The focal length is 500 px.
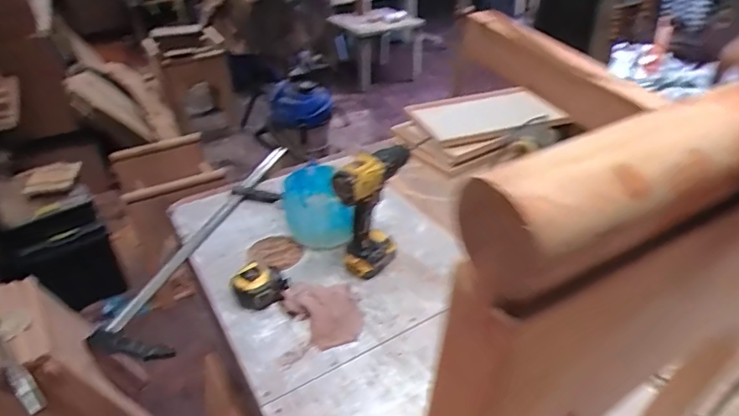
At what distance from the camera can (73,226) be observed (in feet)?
7.051

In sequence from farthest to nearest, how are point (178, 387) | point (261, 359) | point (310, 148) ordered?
point (310, 148) → point (178, 387) → point (261, 359)

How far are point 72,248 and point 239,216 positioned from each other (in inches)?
54.45

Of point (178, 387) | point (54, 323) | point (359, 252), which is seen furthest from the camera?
point (178, 387)

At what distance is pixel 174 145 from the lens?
95.65 inches

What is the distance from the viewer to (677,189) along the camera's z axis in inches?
5.42

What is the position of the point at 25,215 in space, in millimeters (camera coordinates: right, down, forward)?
(-1539, 32, 2226)

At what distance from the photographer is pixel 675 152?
14.0 cm

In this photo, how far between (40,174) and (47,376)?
1.480 m

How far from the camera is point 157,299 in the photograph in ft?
7.865

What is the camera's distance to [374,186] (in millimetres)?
835

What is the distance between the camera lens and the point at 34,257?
212.7 cm

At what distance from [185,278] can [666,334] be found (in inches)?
95.30

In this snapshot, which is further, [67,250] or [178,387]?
[67,250]

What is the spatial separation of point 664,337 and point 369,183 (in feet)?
1.971

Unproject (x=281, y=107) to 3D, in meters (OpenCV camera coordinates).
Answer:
(-0.466, -0.533, 2.649)

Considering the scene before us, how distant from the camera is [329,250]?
102.1 centimetres

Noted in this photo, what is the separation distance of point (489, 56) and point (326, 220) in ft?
1.606

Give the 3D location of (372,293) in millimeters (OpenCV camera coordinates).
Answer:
(5, 153, 894)

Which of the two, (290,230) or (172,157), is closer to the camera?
(290,230)

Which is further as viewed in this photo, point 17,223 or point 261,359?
point 17,223

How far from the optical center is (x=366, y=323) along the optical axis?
0.839m

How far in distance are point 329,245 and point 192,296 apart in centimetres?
156.3
